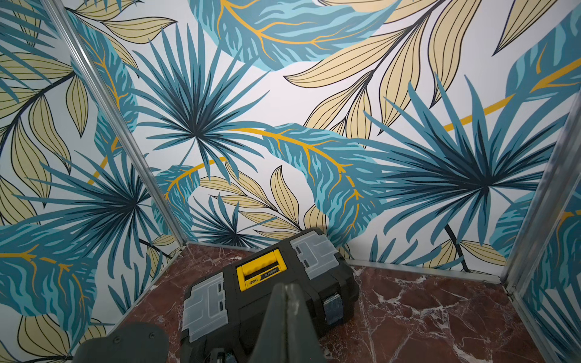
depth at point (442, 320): 51.3cm
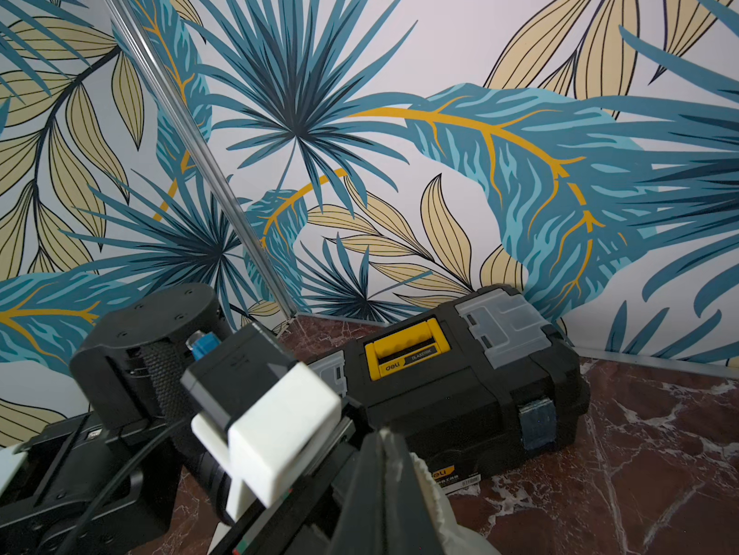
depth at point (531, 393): 38.1cm
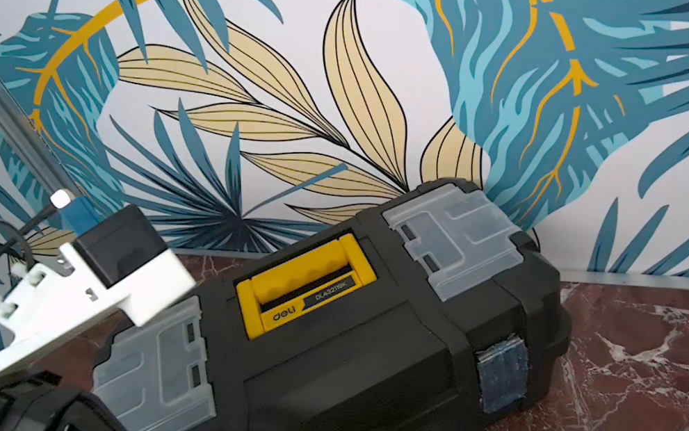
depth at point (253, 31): 57.2cm
